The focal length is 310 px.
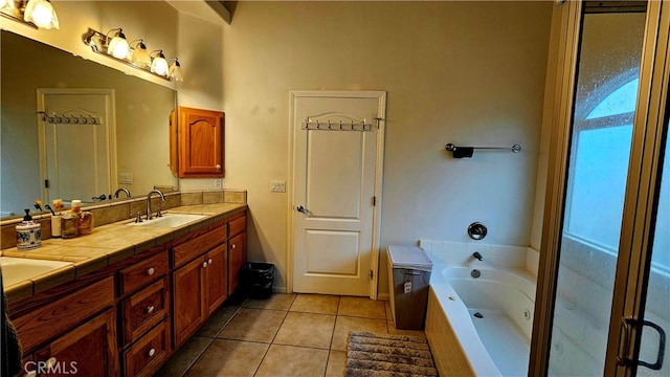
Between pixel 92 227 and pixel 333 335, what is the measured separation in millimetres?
1822

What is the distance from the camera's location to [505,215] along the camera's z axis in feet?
9.58

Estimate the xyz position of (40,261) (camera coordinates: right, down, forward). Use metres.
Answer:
(-1.34, 0.33, 1.40)

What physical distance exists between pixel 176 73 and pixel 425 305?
2881 mm

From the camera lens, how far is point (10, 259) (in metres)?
1.43

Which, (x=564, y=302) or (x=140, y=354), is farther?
(x=140, y=354)

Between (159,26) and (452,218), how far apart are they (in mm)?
3142

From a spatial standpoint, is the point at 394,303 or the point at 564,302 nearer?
the point at 564,302

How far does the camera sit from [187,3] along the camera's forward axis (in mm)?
2674

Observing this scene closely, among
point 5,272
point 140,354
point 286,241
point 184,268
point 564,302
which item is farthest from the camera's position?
point 286,241

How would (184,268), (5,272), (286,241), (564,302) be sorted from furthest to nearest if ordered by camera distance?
(286,241) > (184,268) > (5,272) > (564,302)

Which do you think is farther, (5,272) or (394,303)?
(394,303)

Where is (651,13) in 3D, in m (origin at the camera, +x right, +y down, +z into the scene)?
(0.80, -0.44, 0.78)

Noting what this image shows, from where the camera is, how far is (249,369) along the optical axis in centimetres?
202

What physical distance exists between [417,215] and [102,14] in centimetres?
291

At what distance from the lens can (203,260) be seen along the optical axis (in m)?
2.31

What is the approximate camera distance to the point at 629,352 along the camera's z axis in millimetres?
792

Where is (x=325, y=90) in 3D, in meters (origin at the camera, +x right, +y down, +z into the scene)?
(-0.09, -0.93, 2.93)

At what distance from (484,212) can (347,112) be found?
1.61 meters

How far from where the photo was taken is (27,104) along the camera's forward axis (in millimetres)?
1653

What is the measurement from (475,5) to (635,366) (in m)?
2.92

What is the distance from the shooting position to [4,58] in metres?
1.51

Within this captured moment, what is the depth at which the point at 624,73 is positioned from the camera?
994mm
